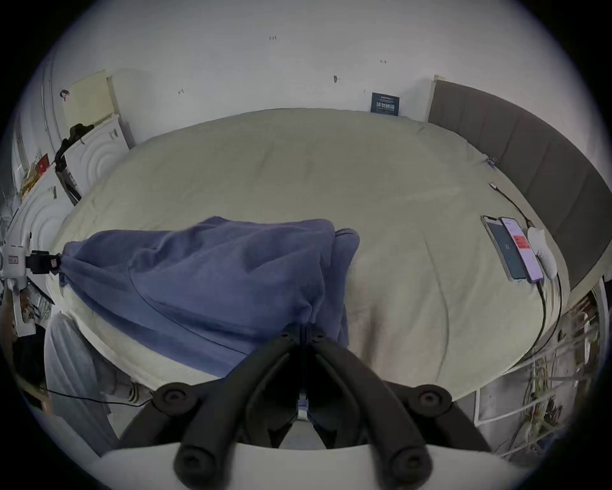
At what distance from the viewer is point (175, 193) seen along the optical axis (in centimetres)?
29.0

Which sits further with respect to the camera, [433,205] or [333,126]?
[333,126]

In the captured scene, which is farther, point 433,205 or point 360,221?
point 433,205

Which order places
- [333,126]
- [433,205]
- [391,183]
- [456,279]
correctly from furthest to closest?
[333,126]
[391,183]
[433,205]
[456,279]

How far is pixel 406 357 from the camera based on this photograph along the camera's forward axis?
13.3cm

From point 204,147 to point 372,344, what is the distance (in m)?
0.614

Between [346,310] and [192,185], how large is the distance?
349mm

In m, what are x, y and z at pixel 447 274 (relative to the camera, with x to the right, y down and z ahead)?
(0.177, 0.037, 0.179)

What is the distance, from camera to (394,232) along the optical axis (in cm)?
22.0

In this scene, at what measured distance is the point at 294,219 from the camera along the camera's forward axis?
0.236 metres

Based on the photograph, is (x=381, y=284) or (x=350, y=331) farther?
(x=381, y=284)

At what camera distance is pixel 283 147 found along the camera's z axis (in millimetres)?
381

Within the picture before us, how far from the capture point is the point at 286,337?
0.088 metres

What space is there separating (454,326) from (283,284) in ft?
0.625

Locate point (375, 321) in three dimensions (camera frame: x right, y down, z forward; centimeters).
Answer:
(6.7, 7.3, 15.7)

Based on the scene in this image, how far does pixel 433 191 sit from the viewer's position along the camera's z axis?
275mm

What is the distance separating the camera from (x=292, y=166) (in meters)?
0.321

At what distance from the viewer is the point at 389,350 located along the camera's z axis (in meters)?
0.139

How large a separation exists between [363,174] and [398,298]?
0.736ft

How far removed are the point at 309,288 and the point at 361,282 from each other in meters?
0.071

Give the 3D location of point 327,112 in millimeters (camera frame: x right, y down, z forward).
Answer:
(99, -621, 696)

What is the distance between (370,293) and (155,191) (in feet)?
1.516

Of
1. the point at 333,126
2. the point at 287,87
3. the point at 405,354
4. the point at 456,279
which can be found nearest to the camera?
the point at 405,354
